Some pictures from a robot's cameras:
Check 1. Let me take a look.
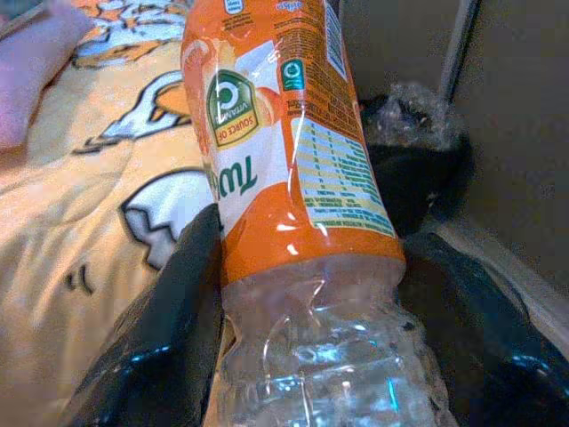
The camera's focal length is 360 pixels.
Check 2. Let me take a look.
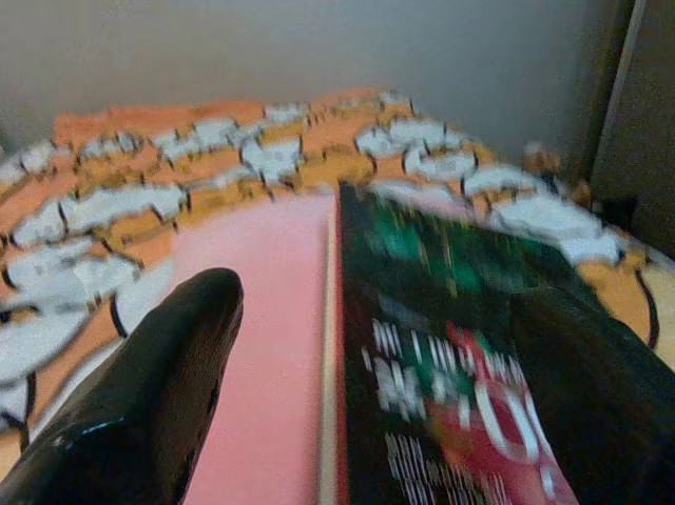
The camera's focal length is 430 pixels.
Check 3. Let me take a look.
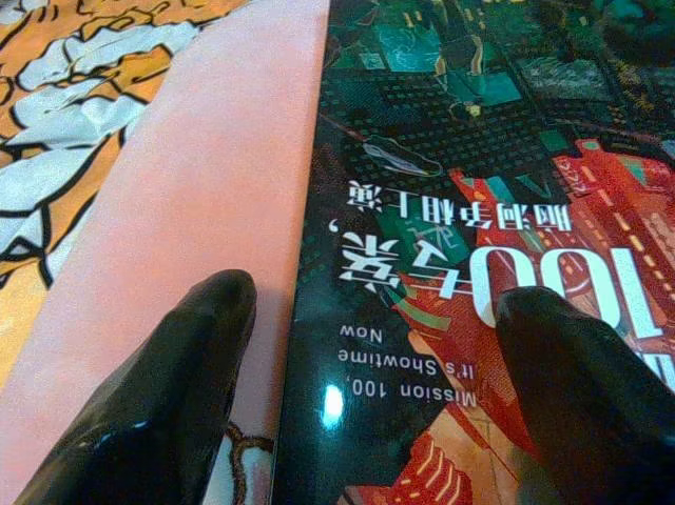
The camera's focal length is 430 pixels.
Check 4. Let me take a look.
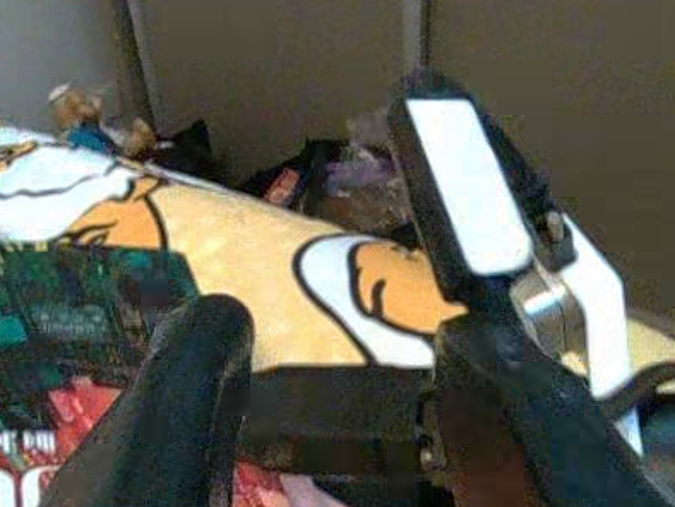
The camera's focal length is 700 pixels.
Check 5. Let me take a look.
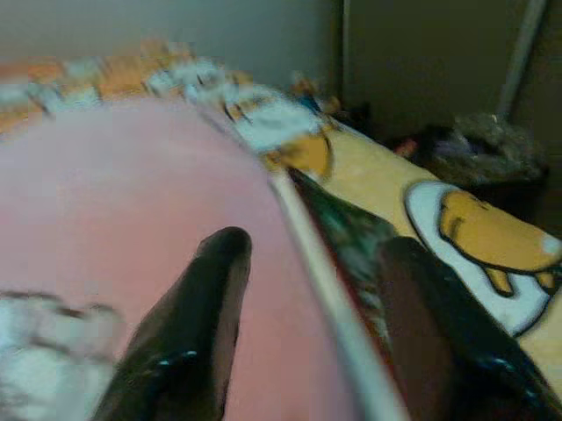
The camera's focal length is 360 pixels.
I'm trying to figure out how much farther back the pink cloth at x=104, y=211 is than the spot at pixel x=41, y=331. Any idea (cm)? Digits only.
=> 4.6
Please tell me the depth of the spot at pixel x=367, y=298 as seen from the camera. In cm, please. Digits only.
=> 17.6
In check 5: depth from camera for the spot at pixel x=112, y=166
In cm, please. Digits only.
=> 21.5
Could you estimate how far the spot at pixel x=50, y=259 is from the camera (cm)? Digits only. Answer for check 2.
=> 49.9
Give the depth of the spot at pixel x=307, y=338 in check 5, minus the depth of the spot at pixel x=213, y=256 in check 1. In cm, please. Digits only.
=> 7.8
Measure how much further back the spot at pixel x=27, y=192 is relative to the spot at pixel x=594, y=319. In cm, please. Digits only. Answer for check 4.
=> 36.2
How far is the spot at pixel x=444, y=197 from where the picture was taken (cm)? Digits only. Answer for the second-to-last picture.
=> 15.9
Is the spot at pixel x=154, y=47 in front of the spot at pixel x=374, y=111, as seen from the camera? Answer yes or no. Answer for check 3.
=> No.
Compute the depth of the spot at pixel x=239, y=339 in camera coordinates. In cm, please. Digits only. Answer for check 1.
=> 7.9
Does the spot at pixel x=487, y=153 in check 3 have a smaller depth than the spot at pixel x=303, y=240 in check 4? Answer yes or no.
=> Yes.
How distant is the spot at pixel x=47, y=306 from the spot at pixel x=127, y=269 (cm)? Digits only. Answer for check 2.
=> 7.8
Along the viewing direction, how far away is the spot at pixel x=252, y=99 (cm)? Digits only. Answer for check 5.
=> 58.7
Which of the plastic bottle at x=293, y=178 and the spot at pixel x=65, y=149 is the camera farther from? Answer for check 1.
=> spot at pixel x=65, y=149
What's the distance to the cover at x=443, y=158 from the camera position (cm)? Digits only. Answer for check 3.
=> 14.0
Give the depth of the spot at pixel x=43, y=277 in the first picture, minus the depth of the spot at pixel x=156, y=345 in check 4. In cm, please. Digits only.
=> 19.5
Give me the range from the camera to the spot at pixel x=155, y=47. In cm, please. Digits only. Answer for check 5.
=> 89.4
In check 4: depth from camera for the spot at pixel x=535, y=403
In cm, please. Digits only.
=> 7.5
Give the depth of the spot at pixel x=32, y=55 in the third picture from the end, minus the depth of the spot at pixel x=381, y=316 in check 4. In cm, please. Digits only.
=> 13.2
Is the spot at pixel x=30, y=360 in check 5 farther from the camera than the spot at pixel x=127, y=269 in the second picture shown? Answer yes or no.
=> No.
